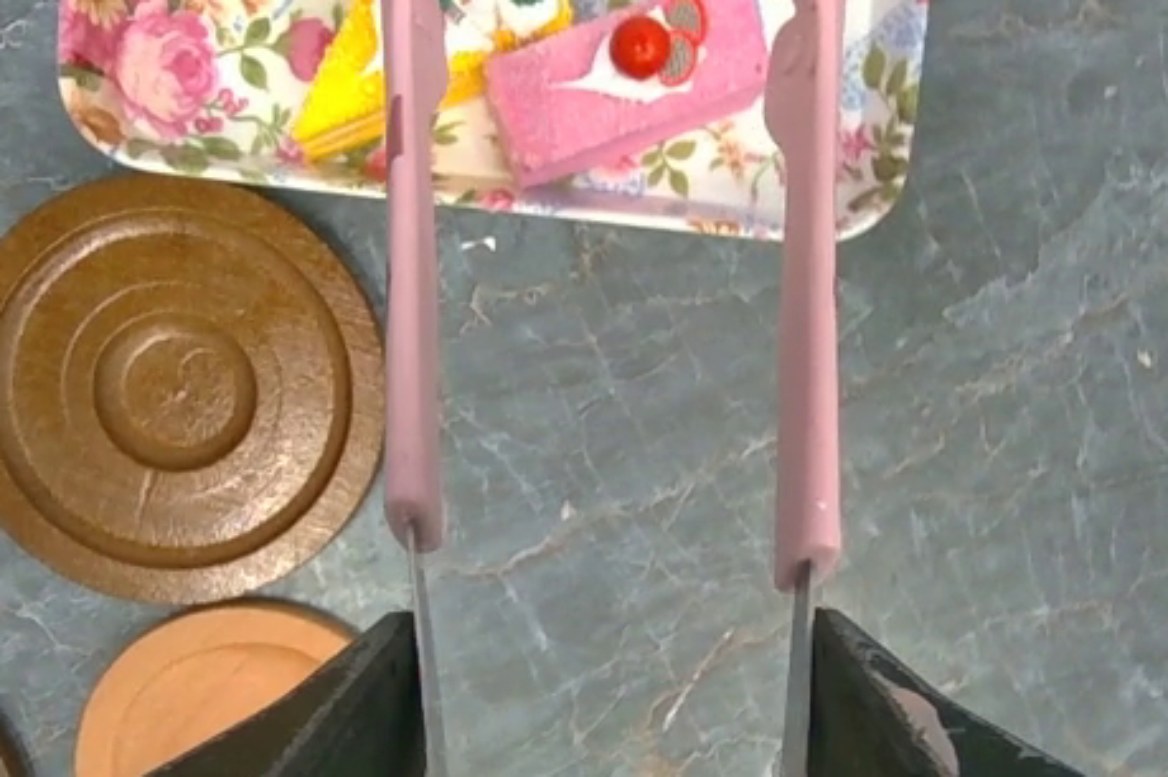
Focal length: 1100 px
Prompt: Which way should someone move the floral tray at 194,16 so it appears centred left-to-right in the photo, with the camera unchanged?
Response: Right

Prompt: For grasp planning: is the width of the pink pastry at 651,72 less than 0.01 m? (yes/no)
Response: No

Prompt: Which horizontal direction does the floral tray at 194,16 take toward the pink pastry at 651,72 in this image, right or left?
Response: Right

